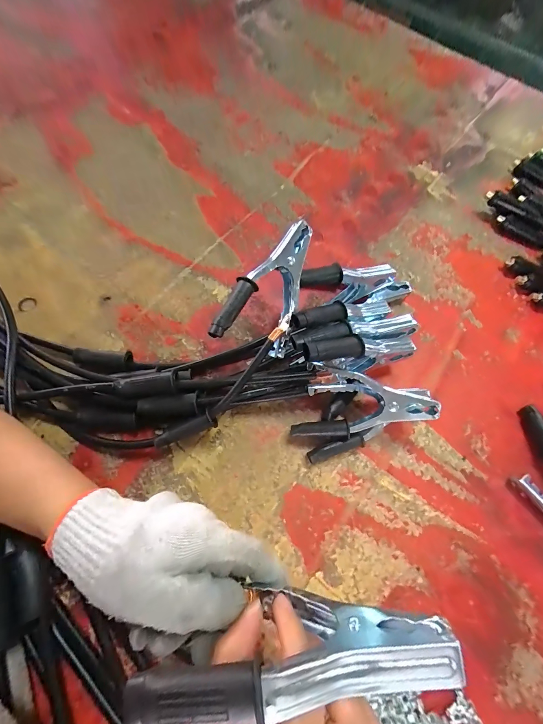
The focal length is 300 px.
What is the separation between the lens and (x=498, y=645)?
0.279m

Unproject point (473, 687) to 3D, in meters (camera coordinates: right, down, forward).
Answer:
(0.181, 0.291, 0.266)

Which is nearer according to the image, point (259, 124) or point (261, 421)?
point (261, 421)

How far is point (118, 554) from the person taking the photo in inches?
6.81

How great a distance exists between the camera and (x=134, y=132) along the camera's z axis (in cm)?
49.3

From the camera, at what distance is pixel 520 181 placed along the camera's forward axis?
49.3 centimetres

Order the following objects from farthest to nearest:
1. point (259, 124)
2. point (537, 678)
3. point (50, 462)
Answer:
point (259, 124)
point (537, 678)
point (50, 462)

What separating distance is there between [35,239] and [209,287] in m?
0.247

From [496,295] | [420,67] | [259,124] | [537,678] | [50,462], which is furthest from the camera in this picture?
[420,67]

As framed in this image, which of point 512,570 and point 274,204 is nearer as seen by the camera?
point 512,570

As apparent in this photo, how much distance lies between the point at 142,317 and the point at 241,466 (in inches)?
8.59

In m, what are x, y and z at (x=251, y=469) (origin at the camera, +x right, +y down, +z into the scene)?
(-0.021, 0.115, 0.316)

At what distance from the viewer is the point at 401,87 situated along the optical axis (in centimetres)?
61.4

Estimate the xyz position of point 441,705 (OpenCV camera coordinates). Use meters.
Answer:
(0.147, 0.297, 0.257)

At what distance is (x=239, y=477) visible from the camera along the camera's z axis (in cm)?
31.3

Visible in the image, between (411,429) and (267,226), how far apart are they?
13.30 inches

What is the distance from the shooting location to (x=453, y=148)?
1.772 ft

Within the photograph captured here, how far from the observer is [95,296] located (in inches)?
15.13

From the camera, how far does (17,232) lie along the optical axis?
41.4cm

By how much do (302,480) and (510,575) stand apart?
22.7cm

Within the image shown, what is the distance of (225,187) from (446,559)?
571 millimetres

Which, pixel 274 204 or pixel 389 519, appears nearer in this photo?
pixel 389 519

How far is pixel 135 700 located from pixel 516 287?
0.569 metres
